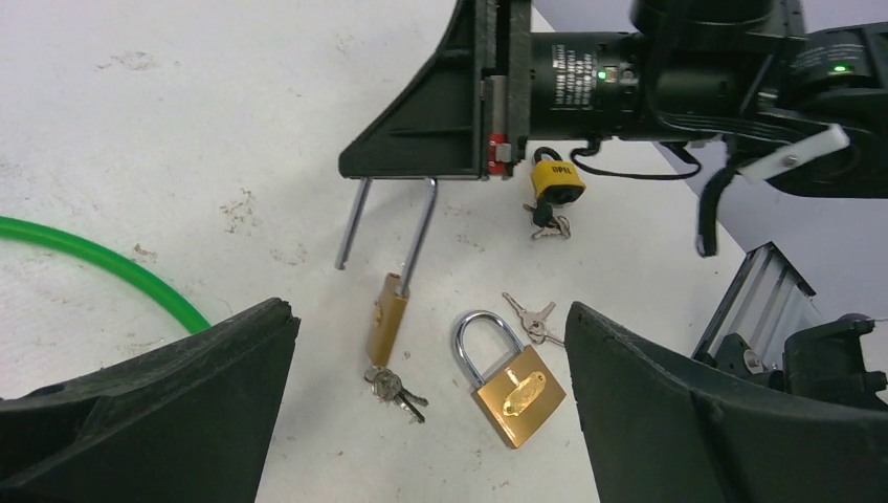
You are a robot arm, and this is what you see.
Which would survive longer if the image were gradually cropped from the right: the long-bar padlock near (385, 320) or the small yellow lock near (556, 180)?
the long-bar padlock
Once the picture is given a quarter turn to the left, is the long-bar padlock near (385, 320) positioned lower or higher than the small yellow lock near (556, 180)?
lower
